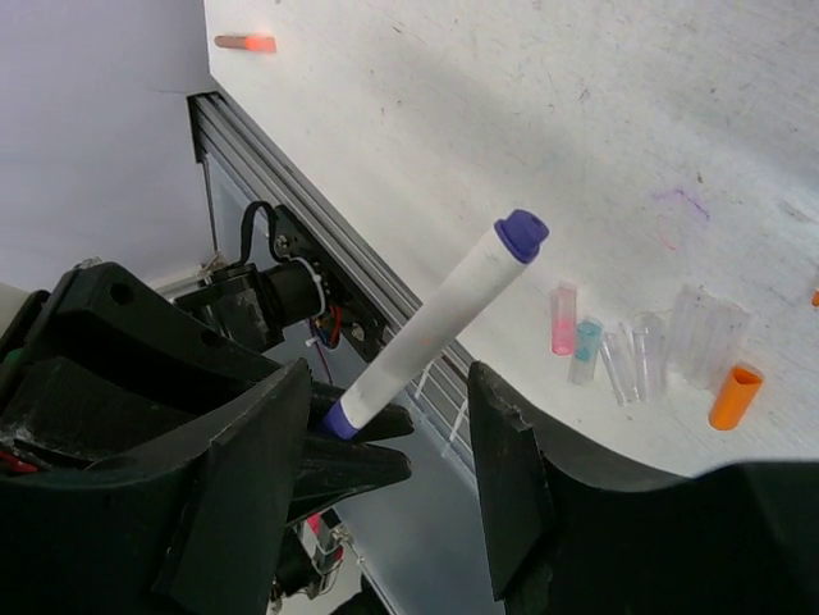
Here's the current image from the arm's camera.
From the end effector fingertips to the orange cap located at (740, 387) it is 169 millimeters.
